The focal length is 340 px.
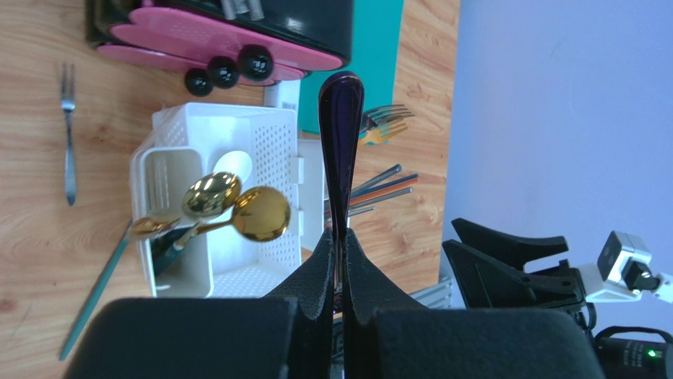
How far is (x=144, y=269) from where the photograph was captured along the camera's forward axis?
0.909 feet

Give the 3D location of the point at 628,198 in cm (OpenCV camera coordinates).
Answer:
(52.0, 1.0, 61.0)

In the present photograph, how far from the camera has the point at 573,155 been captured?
0.67m

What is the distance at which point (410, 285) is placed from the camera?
2.463 feet

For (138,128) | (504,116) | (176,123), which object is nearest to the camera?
(176,123)

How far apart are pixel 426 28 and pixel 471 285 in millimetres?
569

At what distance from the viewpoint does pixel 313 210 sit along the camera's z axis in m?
0.37

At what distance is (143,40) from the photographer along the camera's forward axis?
279 mm

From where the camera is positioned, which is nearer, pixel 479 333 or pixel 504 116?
pixel 479 333

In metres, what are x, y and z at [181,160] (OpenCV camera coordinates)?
(-0.128, -0.026, 0.272)

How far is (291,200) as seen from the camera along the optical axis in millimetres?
397

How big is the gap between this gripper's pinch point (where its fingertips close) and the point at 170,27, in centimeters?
19.9

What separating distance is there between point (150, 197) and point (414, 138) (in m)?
0.55

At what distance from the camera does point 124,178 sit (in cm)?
35.5

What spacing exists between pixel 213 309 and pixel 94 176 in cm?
38.4

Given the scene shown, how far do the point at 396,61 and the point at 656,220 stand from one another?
0.54 m

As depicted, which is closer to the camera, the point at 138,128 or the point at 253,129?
the point at 138,128

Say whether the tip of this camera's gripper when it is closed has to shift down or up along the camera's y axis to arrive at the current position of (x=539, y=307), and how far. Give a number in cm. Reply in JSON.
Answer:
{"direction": "down", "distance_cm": 8.7}

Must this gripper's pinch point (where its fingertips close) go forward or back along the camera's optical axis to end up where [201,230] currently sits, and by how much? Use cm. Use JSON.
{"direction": "forward", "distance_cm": 13.1}

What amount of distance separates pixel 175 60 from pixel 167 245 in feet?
0.59

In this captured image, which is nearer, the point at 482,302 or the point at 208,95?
the point at 482,302

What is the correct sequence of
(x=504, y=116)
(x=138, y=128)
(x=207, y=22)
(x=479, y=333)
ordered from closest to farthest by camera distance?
(x=479, y=333)
(x=207, y=22)
(x=138, y=128)
(x=504, y=116)

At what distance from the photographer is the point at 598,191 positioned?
64.1 cm

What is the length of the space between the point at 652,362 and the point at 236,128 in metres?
0.48

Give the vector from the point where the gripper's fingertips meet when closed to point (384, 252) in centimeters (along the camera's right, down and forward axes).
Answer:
(8.5, 10.0, 52.4)

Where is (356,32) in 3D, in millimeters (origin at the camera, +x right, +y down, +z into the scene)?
(24, -255, 541)

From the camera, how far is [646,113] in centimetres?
59.4
